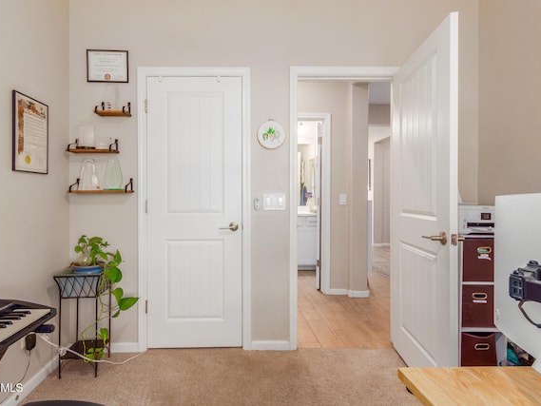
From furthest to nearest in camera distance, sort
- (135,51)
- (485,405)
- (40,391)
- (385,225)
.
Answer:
(385,225) > (135,51) > (40,391) > (485,405)

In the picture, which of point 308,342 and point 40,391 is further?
point 308,342

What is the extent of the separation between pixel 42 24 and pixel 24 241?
4.58ft

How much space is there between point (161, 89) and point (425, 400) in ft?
8.23

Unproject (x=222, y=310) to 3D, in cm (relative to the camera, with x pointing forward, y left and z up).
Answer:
(265, 37, -82)

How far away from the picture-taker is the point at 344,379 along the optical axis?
2.24 metres

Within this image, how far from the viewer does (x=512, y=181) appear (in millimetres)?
2314

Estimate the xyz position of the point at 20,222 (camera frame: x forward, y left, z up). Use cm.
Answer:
(198, 146, -12)

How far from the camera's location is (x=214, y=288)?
264 centimetres

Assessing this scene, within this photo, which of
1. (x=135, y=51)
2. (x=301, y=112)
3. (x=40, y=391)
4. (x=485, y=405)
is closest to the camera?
(x=485, y=405)

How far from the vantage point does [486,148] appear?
102 inches

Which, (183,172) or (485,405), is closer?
(485,405)

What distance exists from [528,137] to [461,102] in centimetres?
64

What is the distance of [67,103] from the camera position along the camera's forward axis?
8.27ft

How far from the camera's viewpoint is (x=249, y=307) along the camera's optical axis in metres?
2.64

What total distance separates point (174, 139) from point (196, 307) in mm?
1292

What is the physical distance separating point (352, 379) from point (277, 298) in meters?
0.75

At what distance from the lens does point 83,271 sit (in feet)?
7.47

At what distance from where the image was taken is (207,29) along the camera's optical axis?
260 centimetres

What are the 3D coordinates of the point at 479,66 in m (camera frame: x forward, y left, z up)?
(2.65, -1.56, 1.02)

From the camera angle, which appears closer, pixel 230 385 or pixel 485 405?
pixel 485 405

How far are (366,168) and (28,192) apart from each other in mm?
3310

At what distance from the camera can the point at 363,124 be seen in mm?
4080
